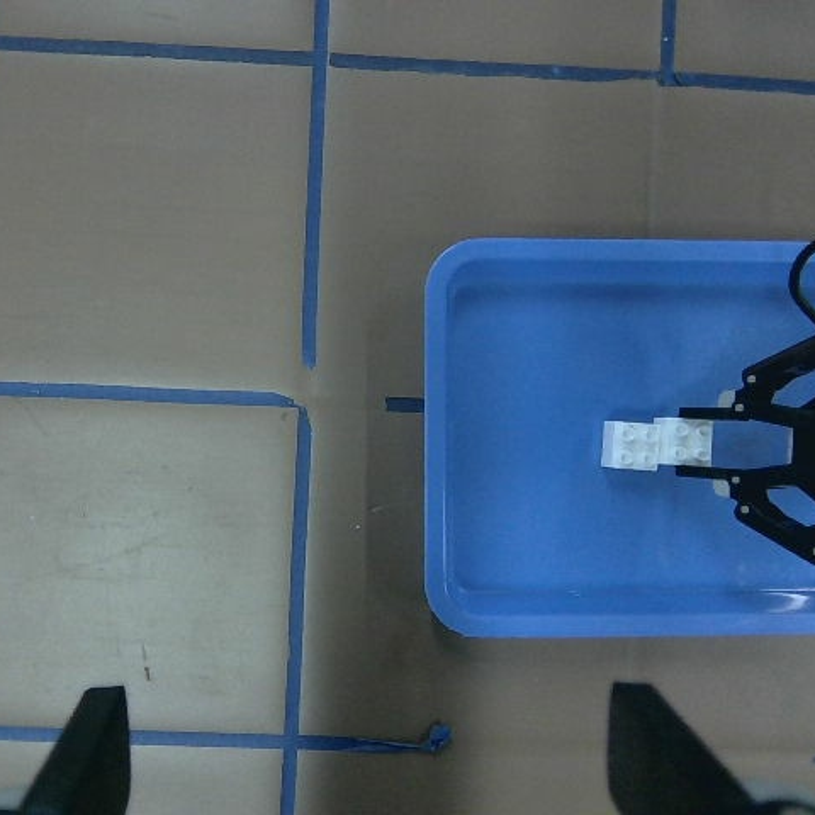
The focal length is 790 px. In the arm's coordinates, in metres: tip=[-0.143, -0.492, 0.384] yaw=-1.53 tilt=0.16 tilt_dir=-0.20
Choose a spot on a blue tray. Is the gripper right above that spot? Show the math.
Blue tray: pixel (554, 338)
Where the gripper would land: (314, 516)
Gap right in the picture ≈ 0.173 m
Gap up in the picture ≈ 0.122 m
Picture right, in the arm's axes = (cos(yaw), sin(yaw)) = (cos(-1.53), sin(-1.53)) = (0.041, -0.999)
Picture up, in the arm's axes = (-sin(yaw), cos(yaw)) = (0.999, 0.041)
Move = gap right × picture right + gap up × picture up = 0.173 × (0.041, -0.999) + 0.122 × (0.999, 0.041) = (0.129, -0.168) m
Target = tip + move = (-0.143, -0.492) + (0.129, -0.168) = (-0.014, -0.660) m
Distance to move = √(0.129² + (-0.168)²) = 0.212 m
Lined up (within 0.02 m)? 0.212 ≥ 0.02, so no
